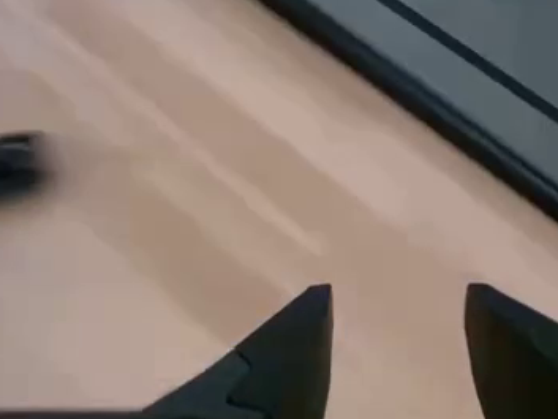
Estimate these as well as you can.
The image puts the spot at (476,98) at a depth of 1.63 metres.
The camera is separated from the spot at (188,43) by 0.43 metres.
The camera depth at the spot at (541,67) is 1.76 metres.
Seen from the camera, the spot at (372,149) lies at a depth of 0.40 metres.
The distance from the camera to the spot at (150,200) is 0.35 metres.
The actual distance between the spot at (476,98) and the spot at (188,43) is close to 1.42 metres.
